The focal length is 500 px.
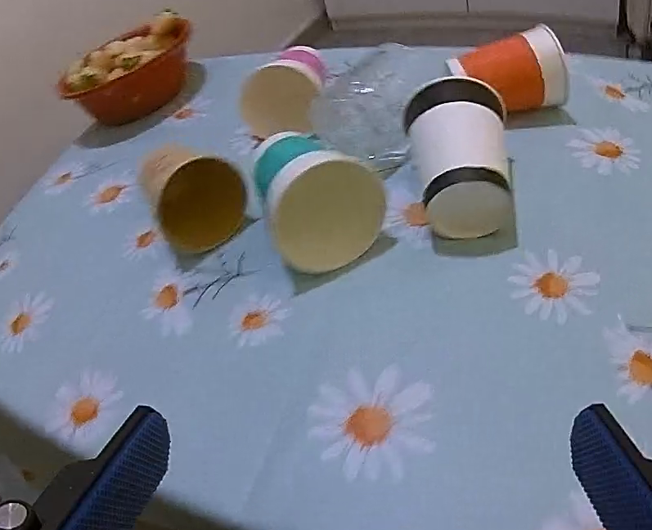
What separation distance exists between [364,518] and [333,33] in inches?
68.25

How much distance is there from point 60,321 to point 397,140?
0.991 feet

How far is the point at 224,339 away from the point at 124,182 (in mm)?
248

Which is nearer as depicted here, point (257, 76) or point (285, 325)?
point (285, 325)

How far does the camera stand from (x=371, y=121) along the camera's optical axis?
0.36m

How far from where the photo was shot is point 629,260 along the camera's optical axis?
27.2 cm

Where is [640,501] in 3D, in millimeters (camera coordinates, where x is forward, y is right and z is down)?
(70, 56, 43)

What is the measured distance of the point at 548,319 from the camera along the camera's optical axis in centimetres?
26.1

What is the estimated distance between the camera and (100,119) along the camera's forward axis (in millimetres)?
554

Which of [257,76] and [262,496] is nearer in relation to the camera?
[262,496]

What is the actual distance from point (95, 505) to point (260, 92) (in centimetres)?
38.7

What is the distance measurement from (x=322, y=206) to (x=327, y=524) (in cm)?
17.6

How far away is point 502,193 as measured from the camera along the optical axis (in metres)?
0.28

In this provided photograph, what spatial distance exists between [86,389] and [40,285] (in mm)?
142

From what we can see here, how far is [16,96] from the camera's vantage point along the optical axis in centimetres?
72.1

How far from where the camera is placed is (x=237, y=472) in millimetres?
244

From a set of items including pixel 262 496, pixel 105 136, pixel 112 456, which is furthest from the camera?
pixel 105 136

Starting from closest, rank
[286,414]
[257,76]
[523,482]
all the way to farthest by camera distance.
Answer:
[523,482], [286,414], [257,76]

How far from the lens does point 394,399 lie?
253mm

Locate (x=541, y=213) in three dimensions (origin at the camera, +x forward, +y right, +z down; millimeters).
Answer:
(316, 145, -36)

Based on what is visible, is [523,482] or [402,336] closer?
[523,482]

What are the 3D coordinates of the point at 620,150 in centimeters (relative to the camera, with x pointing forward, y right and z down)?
(34.1, 23.1, -9.3)

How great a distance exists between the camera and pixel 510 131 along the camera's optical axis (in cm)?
38.5
